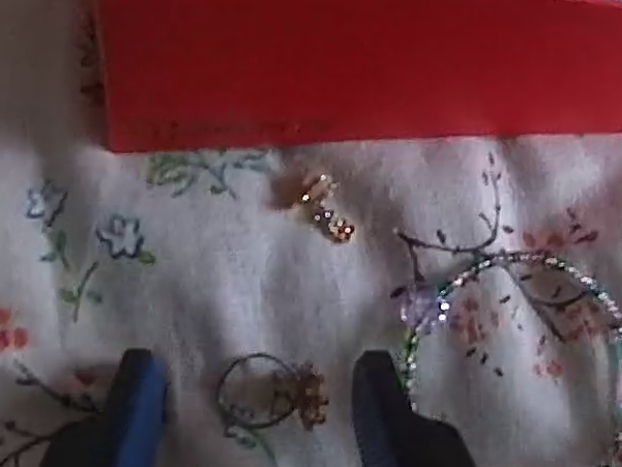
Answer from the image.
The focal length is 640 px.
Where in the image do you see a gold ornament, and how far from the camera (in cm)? (275, 395), 12.5 cm
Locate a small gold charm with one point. (316, 206)
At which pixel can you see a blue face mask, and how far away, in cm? The camera can't see the blue face mask from here.
